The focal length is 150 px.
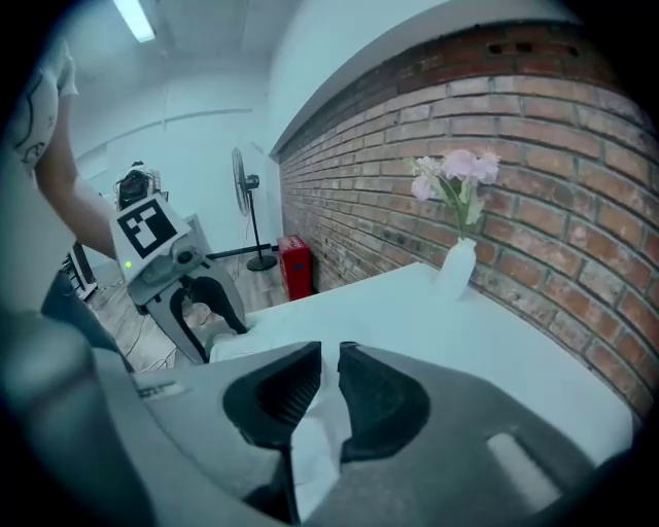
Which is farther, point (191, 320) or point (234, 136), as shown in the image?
point (234, 136)

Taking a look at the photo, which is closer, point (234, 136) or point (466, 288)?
point (466, 288)

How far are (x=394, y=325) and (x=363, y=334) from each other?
0.057 metres

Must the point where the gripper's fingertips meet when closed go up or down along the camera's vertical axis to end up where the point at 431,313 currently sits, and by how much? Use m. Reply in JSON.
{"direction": "down", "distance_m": 0.042}

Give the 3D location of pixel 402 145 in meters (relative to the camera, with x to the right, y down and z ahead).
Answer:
(0.229, -0.384, 0.409)

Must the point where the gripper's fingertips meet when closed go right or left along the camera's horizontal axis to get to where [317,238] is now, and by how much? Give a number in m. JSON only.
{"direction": "left", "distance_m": 0.099}

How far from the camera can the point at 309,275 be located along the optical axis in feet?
4.087

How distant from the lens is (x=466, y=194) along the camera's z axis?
203 millimetres

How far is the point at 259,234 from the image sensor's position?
219.9 cm

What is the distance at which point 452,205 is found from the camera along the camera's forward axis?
0.236 meters

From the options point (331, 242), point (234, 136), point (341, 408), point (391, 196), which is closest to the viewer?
point (341, 408)

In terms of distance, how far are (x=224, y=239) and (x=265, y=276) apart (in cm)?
95.2

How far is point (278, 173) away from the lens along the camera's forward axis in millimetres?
1970

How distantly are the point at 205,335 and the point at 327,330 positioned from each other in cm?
17.3

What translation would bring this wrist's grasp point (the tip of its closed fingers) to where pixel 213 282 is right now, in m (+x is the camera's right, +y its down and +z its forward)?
(-0.147, -0.028, 0.068)

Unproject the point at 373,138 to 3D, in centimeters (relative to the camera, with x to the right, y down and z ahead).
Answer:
(16.2, -48.8, 50.0)

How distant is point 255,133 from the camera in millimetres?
1623

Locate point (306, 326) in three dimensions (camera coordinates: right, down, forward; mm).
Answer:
(-39, 98, 229)

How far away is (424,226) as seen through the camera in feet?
1.375

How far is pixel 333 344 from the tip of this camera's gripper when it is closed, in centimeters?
11.5

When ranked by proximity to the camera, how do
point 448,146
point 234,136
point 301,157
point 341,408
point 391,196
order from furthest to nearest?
point 234,136 → point 301,157 → point 391,196 → point 448,146 → point 341,408

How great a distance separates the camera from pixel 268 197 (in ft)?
6.698

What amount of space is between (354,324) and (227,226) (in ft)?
7.740

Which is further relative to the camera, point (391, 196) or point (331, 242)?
point (331, 242)

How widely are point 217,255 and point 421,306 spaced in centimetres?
256.8

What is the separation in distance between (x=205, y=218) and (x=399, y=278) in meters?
2.434

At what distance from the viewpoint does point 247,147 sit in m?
1.657
